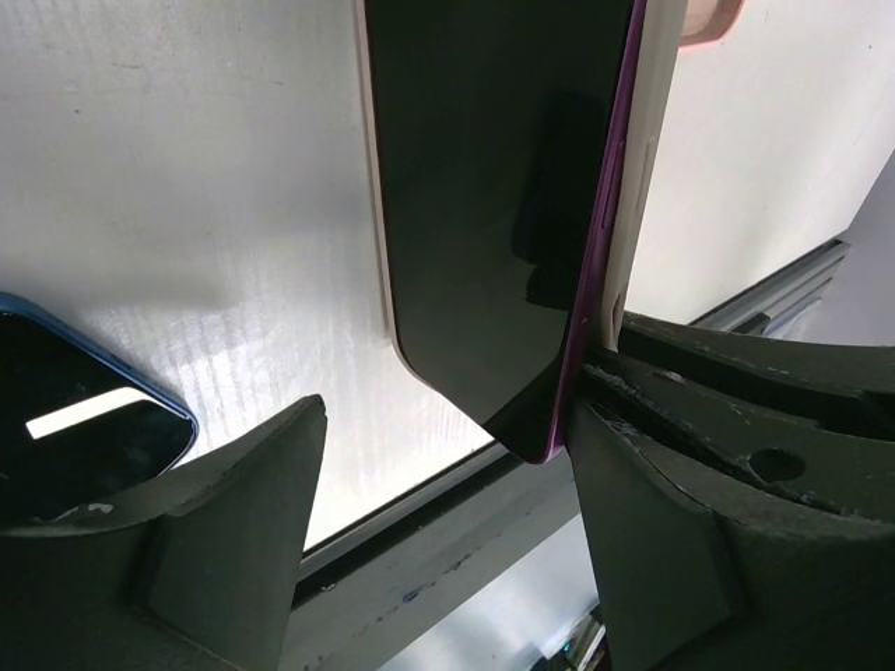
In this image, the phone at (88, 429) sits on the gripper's left.
